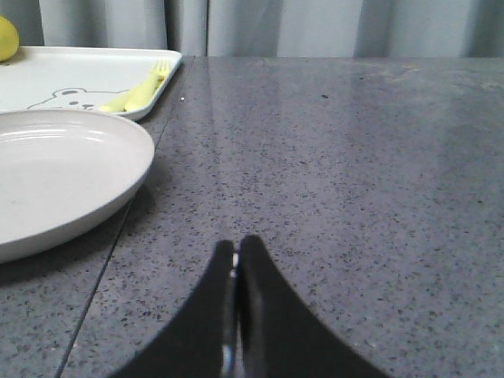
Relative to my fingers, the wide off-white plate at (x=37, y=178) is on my left.
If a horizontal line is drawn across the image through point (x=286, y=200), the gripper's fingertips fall below it.
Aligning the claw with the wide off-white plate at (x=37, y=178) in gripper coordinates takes 149 mm left and 63 mm down.
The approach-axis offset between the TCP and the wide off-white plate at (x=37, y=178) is 200 mm.
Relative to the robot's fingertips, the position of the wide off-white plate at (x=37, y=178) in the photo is higher.
